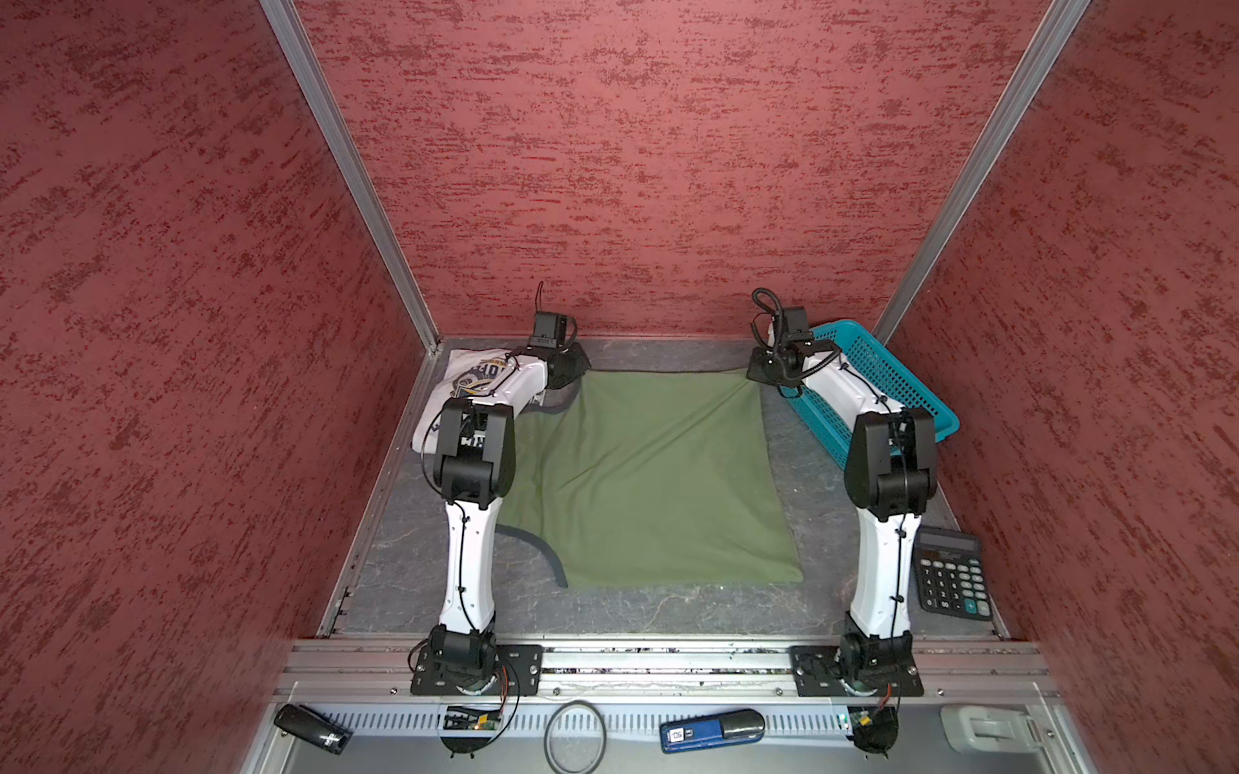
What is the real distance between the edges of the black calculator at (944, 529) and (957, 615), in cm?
15.2
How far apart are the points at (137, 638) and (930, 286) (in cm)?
145.3
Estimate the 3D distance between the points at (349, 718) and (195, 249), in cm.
70.4
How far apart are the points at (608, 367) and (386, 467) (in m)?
0.56
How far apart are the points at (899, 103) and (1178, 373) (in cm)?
58.5
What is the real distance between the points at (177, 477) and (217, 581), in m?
0.16
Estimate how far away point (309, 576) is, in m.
0.81
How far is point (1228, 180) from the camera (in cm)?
53.8
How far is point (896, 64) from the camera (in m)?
0.78
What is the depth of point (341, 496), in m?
0.90
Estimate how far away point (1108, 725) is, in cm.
66.3
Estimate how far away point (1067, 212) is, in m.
0.74
